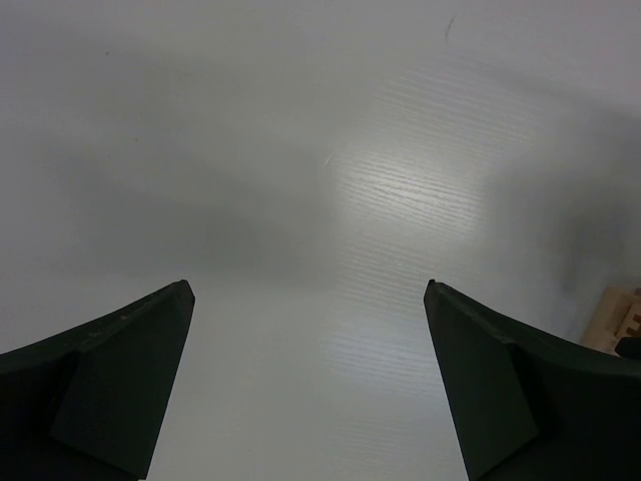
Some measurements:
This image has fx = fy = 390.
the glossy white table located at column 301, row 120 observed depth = 25.5 cm.
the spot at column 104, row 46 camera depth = 23.8 cm.
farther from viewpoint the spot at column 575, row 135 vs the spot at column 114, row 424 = The spot at column 575, row 135.
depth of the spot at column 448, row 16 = 24.7 cm.
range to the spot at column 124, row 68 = 24.1 cm.
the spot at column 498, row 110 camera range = 26.2 cm.
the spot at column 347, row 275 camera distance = 28.0 cm.
